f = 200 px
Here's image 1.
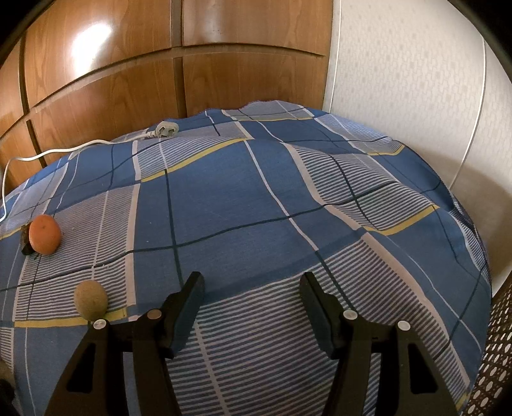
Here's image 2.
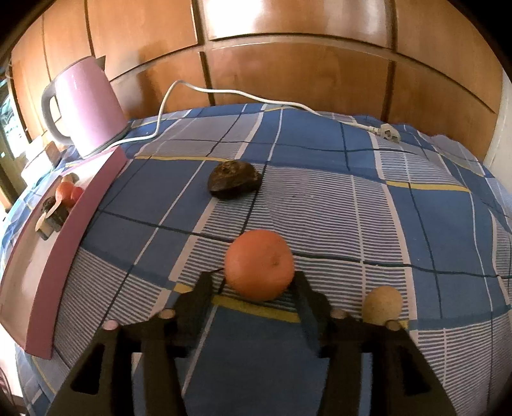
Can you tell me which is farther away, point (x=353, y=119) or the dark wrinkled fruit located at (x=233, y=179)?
point (x=353, y=119)

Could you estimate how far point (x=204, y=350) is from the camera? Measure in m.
approximately 0.094m

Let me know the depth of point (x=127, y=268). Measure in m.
approximately 0.134m

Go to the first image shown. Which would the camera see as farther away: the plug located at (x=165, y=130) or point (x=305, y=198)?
the plug located at (x=165, y=130)

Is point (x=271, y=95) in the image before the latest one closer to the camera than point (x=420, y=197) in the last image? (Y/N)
N

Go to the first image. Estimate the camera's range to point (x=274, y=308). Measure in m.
approximately 0.108m

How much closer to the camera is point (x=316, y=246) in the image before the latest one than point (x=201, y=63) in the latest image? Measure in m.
0.170m

